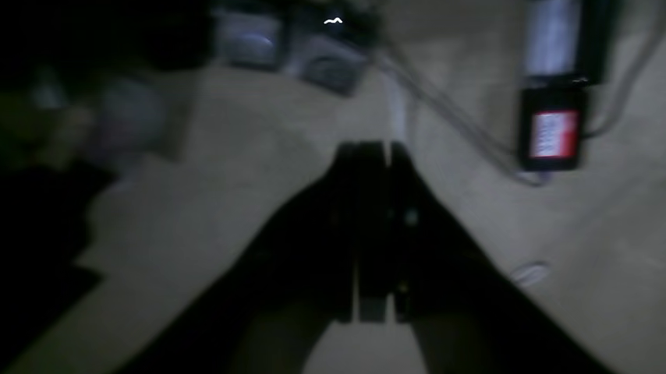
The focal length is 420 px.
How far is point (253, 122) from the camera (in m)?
0.753
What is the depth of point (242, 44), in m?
0.660
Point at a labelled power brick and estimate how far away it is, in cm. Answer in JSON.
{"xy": [550, 132], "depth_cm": 65.2}
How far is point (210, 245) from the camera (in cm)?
90.4
